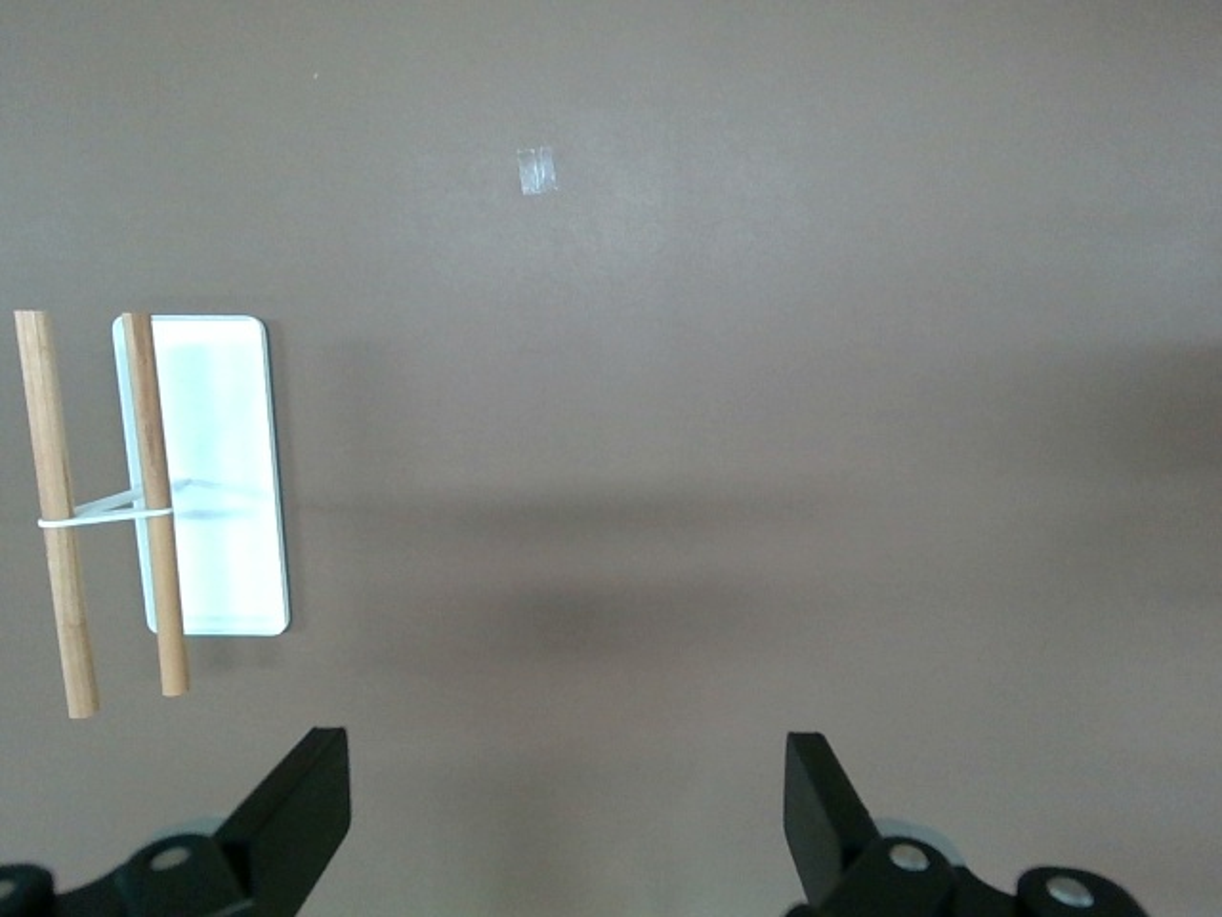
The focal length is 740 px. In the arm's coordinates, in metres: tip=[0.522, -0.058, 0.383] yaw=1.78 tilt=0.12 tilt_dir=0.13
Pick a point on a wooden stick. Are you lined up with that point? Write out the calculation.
Wooden stick: at (35, 344)
Going straight down, the gripper lands at: (608, 440)
Gap right in the image: about -0.310 m
Gap up in the image: about 0.083 m
Image right, in the arm's axes = (cos(yaw), sin(yaw)) = (cos(1.78), sin(1.78)) = (-0.208, 0.978)
Image up, in the arm's axes = (-sin(yaw), cos(yaw)) = (-0.978, -0.208)
Move = gap right * image right + gap up * image up = -0.310 * (-0.208, 0.978) + 0.083 * (-0.978, -0.208) = (-0.017, -0.320) m
Target = tip + move = (0.522, -0.058) + (-0.017, -0.320) = (0.505, -0.378) m
Distance to move = sqrt((-0.017)^2 + (-0.320)^2) = 0.320 m
Lined up (within 0.02 m)? 0.320 >= 0.02, so no
